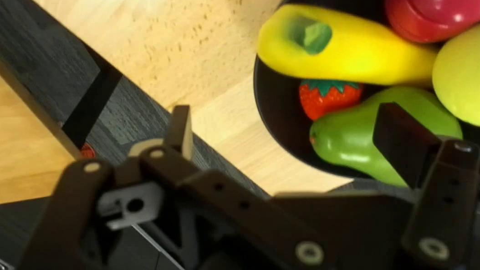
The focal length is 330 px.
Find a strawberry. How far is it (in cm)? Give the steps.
Location: (327, 95)
Edge pixels: (300, 99), (358, 101)
Span in pixels = √((358 - 300)² + (101 - 99)²) = 58 px
True span ≈ 3.9 cm
Distance = focal length × true span / span in pixels = 330 × 3.9 / 58 = 22.2 cm
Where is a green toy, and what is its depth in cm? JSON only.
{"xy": [341, 131], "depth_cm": 20.5}
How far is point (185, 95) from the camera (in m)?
0.293
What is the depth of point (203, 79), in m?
0.281
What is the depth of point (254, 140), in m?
0.321
